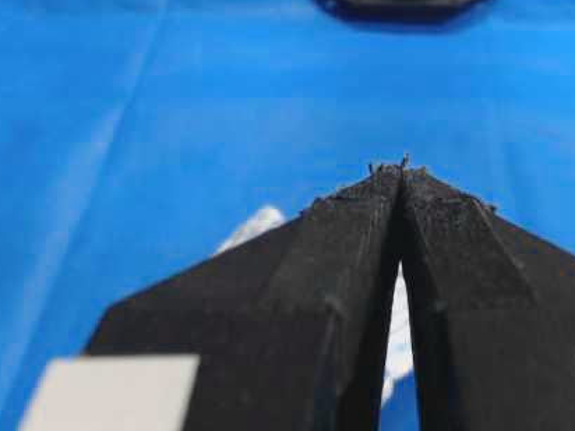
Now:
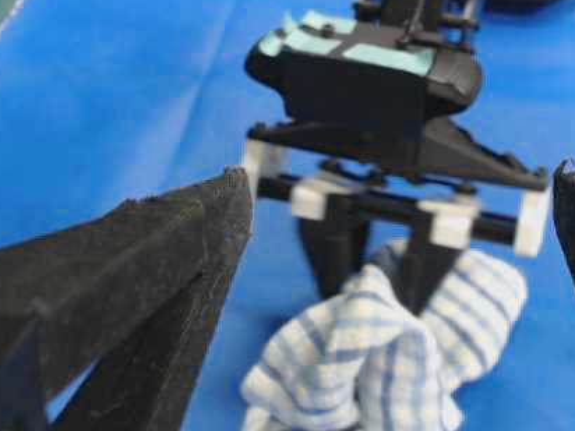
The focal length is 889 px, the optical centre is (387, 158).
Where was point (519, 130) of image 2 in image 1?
[434, 126]
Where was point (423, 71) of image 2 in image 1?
moved
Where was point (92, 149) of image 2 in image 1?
[17, 168]
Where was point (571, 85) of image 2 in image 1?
[482, 84]
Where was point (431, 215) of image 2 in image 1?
moved
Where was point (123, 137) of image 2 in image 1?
[47, 155]
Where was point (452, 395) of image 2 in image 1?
hidden
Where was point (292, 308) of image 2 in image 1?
hidden
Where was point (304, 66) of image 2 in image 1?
moved
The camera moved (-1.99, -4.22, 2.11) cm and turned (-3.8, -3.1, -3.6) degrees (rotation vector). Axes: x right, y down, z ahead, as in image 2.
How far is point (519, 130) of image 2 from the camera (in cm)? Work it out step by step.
Same point in image 1: (434, 126)
Lens distortion: small
With the camera's turn undone = (434, 126) rotated by (3.8, 3.1, 3.6) degrees = (487, 71)
Disparity in y = 71 − 130 = -59 px
Pixels from centre = 71 − 158 = -87 px
Depth = (focal length × move down − pixels from centre × move ahead) / disparity = (889 × (-4.22) − (-87) × 2.11) / (-59) = (-3751.58 − (-183.57)) / (-59) = -3568.01 / (-59) = 60.5 cm
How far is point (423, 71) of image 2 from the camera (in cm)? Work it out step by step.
Same point in image 1: it moved, so can't triangulate
Depth ≈ 32.3 cm
